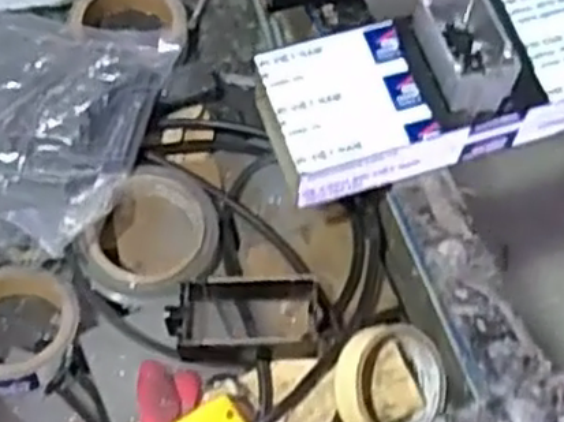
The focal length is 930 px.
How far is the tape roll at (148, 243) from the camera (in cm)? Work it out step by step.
Edge pixels: (77, 241), (219, 241)
True span ≈ 11.1 cm
Apparent span = 219 − 77 = 142 px
Distance = focal length × true span ÷ apparent span = 930 × 11.1 ÷ 142 = 72.7 cm
